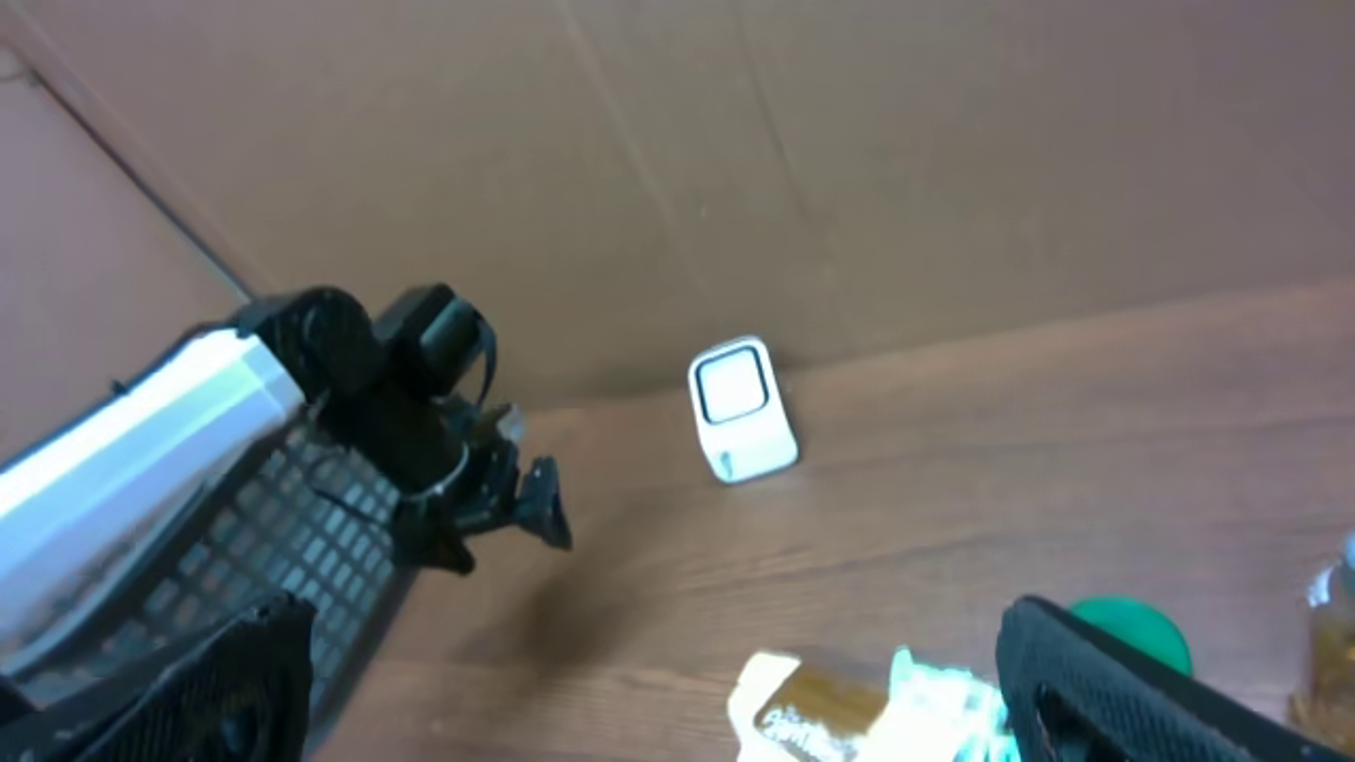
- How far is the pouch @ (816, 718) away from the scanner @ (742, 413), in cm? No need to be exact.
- About 32 centimetres
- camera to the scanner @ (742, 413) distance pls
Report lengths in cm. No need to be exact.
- About 69 centimetres
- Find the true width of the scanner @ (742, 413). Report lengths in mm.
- About 88 millimetres
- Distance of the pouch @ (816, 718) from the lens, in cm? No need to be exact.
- About 43 centimetres
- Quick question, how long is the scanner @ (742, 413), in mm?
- About 144 millimetres
